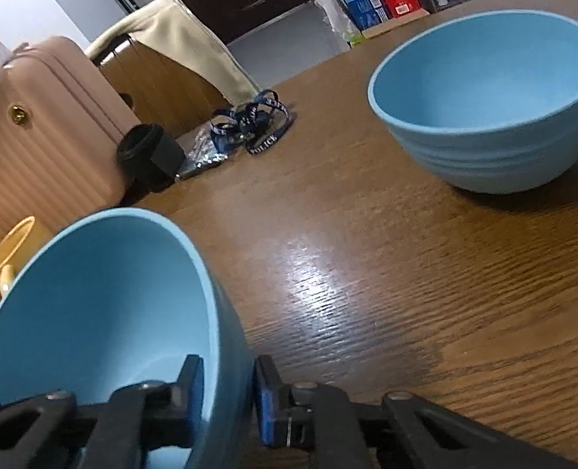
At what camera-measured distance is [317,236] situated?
305mm

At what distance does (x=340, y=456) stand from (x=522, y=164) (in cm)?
17.6

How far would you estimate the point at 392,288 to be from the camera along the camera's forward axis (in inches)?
9.46

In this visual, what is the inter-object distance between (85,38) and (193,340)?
2792 mm

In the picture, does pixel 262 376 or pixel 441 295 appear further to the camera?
pixel 441 295

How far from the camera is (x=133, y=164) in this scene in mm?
476

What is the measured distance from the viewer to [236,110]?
49.8 cm

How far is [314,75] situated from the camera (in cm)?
52.0

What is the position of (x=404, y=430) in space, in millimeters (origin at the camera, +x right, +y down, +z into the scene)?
(24, 38, 77)

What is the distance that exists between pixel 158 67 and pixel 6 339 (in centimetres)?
60.5

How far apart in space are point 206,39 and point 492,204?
55.9cm

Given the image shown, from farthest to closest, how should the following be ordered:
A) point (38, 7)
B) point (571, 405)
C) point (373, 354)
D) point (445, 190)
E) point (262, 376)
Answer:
1. point (38, 7)
2. point (445, 190)
3. point (373, 354)
4. point (571, 405)
5. point (262, 376)

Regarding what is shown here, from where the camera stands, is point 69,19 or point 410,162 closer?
point 410,162

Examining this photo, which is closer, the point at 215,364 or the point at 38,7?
the point at 215,364

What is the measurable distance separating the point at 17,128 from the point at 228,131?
0.253 meters

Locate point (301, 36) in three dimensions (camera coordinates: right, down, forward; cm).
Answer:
(15.1, -174.7, 355.8)

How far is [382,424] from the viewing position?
89mm

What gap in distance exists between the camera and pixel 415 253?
9.86 inches

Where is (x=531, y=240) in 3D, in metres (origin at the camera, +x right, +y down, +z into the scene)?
(0.135, 0.001, 0.213)

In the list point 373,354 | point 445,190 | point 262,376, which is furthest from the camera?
point 445,190

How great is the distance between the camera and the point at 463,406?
0.565 ft

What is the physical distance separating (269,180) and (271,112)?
0.121 meters

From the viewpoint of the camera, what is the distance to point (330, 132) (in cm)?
39.7
